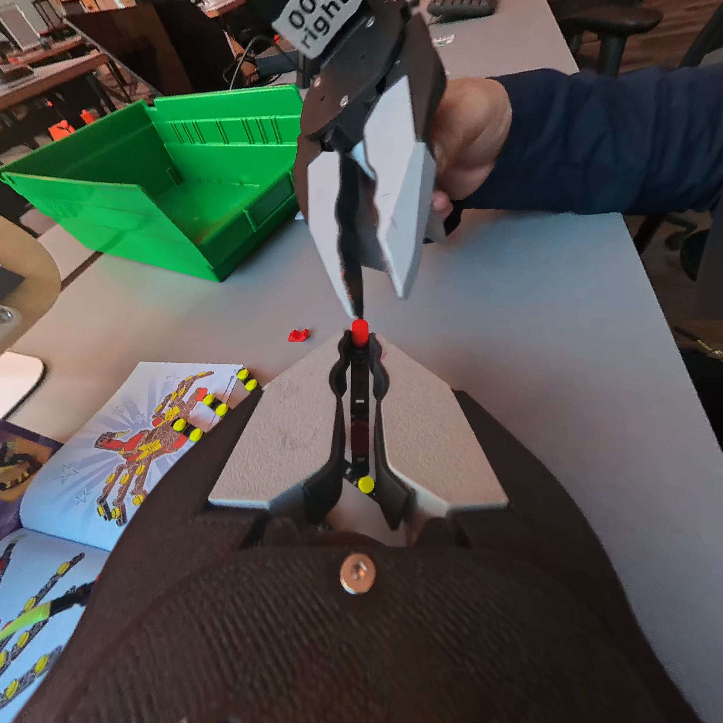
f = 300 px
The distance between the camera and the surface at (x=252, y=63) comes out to 75.4 cm.
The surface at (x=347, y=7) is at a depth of 15.6 cm.
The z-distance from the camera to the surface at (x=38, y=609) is 12.6 cm.
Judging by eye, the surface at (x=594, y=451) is 16.1 cm from the camera.
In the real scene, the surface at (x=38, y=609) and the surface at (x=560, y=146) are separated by 40.2 cm, point to point.
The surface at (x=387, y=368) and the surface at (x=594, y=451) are 13.6 cm apart.
